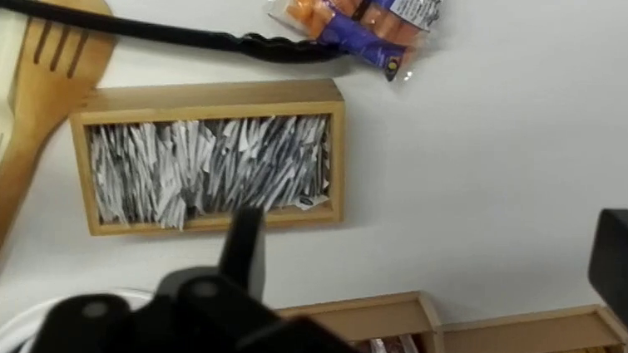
Prompt: What's the distance to the white counter near (566,120) from the camera position?
[A] 0.261m
[B] 0.492m
Response: B

Prompt: What's the distance to the spot at pixel (343,330) from the camera position?
[A] 0.862m
[B] 0.509m
Response: B

Prompt: What's the distance to the spot at pixel (147,298) from the camera position?
[A] 0.513m
[B] 0.064m
[C] 0.128m
[D] 0.256m
Response: A

Prompt: What's the distance to the spot at pixel (485,92) from the camera position?
[A] 0.329m
[B] 0.475m
[C] 0.686m
Response: B

Prompt: What's the distance to the spot at pixel (303,7) from the camera position?
[A] 0.200m
[B] 0.612m
[C] 0.290m
[D] 0.421m
Response: D

